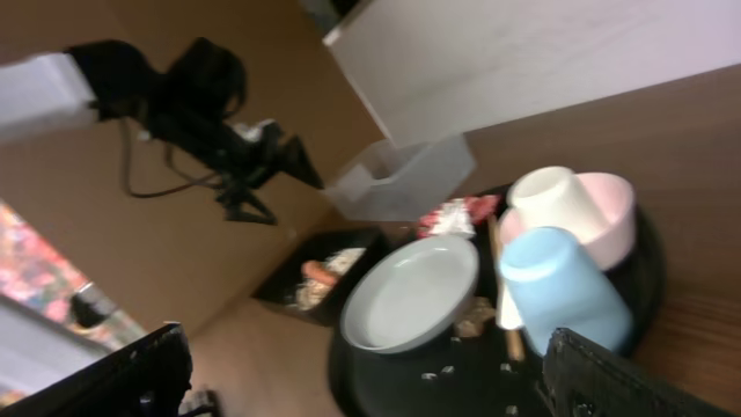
(1) If a wipe transition reveals the image starting from the left edge, is the gripper revealed after or before the white cup?
(a) after
(b) before
Solution: b
(2) If you cut the picture in two and binned the half with the white cup, which half, right or left, did you bin?
(a) left
(b) right
Solution: b
